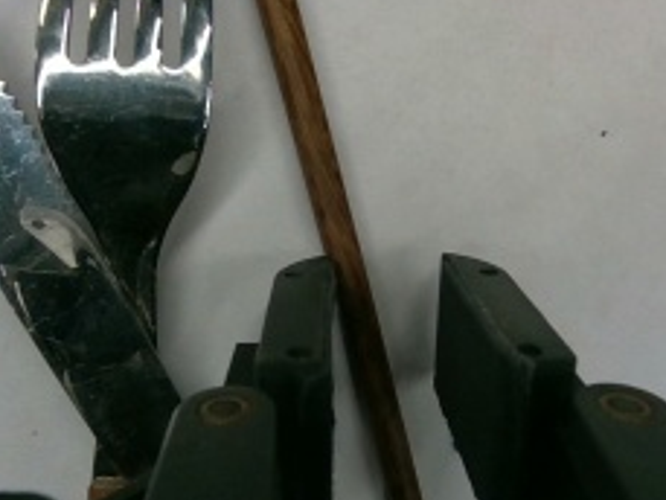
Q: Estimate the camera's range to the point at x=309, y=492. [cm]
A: 7.2
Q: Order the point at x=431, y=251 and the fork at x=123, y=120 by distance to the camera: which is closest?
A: fork at x=123, y=120
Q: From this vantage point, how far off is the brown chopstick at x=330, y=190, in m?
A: 0.109
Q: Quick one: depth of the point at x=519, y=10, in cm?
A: 11.4
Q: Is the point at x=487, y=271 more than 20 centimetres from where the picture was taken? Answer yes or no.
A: No
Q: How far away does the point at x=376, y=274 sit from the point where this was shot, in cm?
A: 11.3
